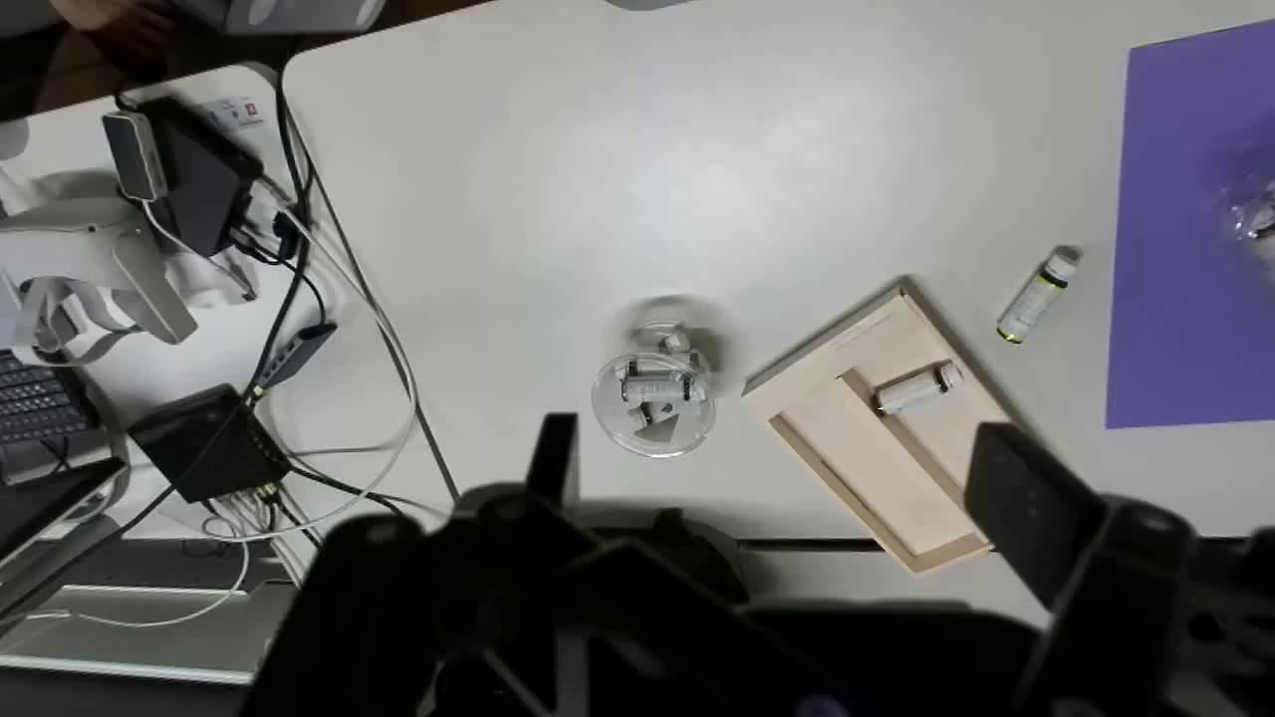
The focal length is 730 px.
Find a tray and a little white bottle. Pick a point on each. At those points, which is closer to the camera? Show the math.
Tray: pixel (822, 357), depth ~ 66.9 cm
Little white bottle: pixel (1038, 295), depth ~ 60.2 cm
Compare the depths: 60.2 < 66.9
Closer: little white bottle
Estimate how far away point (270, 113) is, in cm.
68.6
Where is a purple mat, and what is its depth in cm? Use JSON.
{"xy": [1180, 309], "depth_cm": 60.1}
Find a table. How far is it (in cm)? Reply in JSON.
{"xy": [538, 220], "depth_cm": 68.8}
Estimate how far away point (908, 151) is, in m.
0.584
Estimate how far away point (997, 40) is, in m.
0.532
